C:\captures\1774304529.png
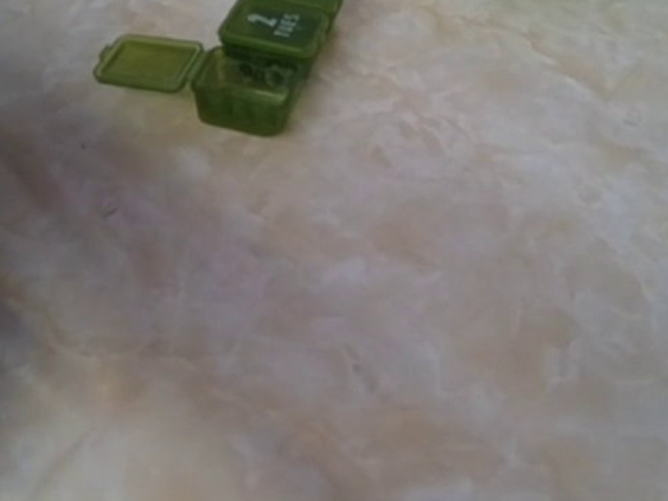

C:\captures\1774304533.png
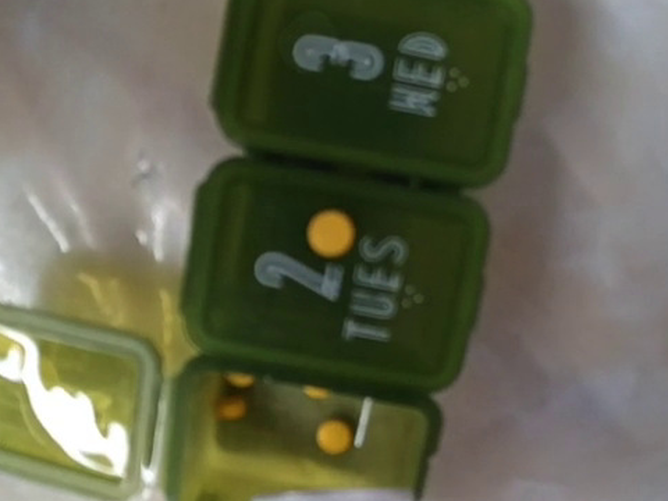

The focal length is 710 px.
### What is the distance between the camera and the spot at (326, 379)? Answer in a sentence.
The spot at (326, 379) sits about 10.0 centimeters away.

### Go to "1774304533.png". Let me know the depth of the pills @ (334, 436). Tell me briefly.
Roughly 11.3 centimeters.

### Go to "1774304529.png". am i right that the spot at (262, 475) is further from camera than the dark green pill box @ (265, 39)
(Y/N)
N

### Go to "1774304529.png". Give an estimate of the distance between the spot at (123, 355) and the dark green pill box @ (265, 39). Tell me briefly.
Around 13.5 centimeters.

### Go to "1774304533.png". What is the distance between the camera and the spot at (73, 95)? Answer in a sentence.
It's about 12.1 centimeters away.

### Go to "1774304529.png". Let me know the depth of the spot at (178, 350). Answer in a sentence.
I'd say 22.8 centimeters.

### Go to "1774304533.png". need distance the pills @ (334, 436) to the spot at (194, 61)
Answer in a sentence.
My estimate is 6.7 centimeters.

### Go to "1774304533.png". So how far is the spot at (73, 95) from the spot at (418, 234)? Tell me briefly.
~6.8 centimeters

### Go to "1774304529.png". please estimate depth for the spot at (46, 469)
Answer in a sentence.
It's 20.4 centimeters away.

